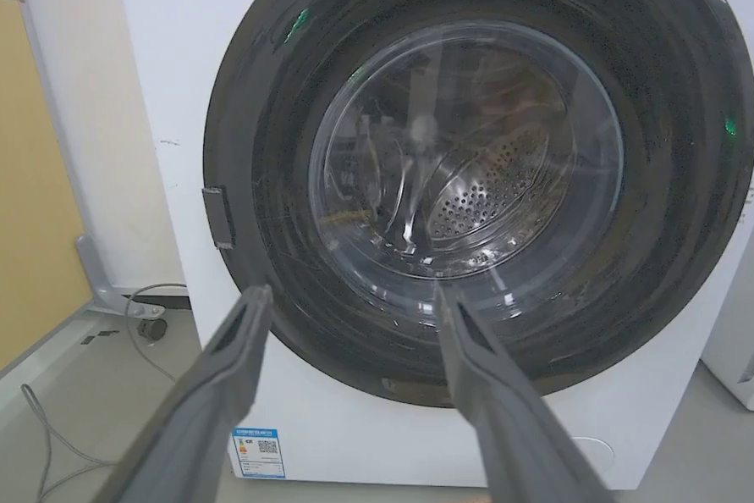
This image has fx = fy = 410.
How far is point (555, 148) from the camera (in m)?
0.408
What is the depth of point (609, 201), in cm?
40.4
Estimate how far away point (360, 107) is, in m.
0.392
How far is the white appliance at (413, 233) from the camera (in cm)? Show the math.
Actual size ≈ 59.1 cm
Edges: (175, 233), (748, 233)
Size in the image = 748 - 175 = 573 px
Depth = focal length * actual size / size in the image = 410 * 59.1 / 573 = 42.3 cm
